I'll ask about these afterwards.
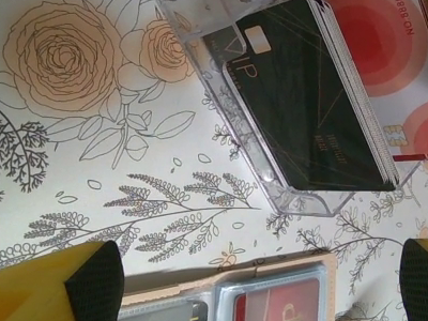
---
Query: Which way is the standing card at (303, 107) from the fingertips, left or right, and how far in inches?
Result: Right: 0.7 inches.
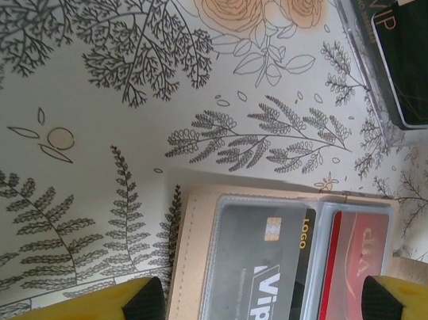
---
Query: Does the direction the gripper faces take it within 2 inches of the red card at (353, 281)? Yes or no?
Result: No.
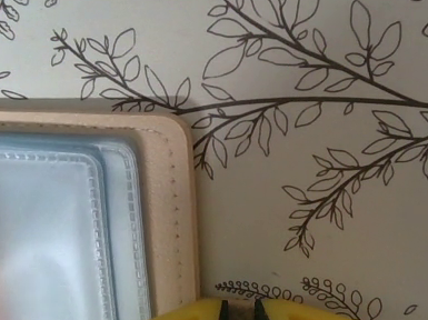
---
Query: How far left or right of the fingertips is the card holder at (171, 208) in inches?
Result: Left: 0.6 inches.
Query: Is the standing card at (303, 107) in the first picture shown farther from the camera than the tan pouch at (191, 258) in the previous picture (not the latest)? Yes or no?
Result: Yes.
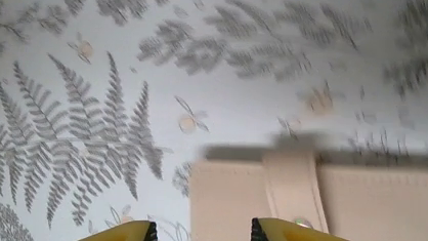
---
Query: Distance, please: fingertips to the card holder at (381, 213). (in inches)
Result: 3.8 inches.
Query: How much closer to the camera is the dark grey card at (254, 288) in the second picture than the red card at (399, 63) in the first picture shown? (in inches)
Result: 1.0 inches.
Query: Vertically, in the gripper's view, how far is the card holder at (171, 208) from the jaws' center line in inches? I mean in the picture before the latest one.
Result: Up: 1.0 inches.
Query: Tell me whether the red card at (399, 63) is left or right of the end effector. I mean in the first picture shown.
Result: Right.
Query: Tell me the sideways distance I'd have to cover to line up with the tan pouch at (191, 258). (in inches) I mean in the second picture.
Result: Left: 1.1 inches.
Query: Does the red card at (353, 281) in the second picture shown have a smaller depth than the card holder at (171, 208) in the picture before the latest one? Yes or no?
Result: No.
